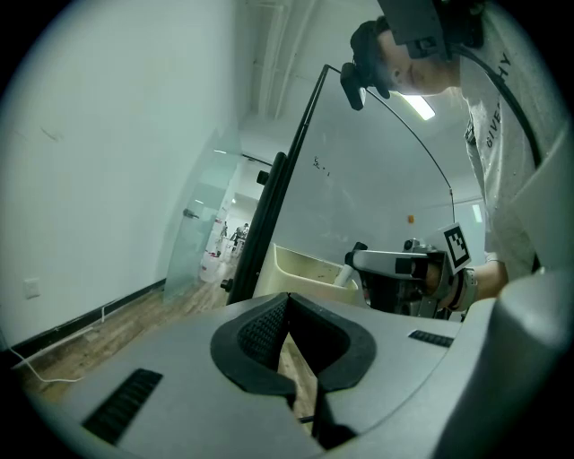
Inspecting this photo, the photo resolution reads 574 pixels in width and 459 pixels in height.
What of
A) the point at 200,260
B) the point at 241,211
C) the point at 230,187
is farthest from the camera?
the point at 241,211

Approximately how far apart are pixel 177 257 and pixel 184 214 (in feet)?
2.02

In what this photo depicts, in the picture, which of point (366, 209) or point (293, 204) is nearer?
point (293, 204)

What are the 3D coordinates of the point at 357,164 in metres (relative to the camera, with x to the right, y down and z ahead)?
(0.187, -0.171, 0.320)

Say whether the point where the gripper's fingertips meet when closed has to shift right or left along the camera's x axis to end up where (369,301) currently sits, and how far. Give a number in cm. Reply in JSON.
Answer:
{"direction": "right", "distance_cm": 12.2}

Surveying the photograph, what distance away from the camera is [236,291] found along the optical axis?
0.680 feet

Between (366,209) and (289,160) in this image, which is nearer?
(289,160)

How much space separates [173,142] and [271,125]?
2.26m

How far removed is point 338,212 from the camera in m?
0.29

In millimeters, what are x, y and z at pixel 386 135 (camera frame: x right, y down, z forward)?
(377, -354, 390)

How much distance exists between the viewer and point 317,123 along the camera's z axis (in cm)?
29.8

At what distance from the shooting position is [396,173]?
1.245ft

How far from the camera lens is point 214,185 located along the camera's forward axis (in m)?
2.06

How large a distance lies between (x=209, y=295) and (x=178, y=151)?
6.929 feet

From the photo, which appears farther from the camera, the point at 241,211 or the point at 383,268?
the point at 241,211

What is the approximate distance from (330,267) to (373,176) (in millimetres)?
303

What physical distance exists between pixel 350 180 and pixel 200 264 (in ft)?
8.86

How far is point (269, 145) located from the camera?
2560 millimetres

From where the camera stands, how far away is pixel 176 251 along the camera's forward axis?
152.3 cm

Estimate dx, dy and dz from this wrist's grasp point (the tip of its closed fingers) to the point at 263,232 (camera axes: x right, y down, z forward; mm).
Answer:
(-51, -45, 126)

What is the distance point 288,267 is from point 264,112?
3.38 meters

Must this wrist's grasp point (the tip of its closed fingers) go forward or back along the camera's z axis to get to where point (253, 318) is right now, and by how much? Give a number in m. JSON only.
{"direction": "back", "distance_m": 0.044}

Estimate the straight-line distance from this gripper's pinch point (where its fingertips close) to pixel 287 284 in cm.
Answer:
2.6

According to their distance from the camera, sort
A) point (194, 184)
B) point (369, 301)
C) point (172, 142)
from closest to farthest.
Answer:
point (369, 301) → point (172, 142) → point (194, 184)

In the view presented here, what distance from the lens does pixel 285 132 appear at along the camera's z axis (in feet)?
8.69

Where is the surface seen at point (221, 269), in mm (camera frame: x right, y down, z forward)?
(-1445, 912, 2750)

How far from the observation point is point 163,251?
1.30 metres
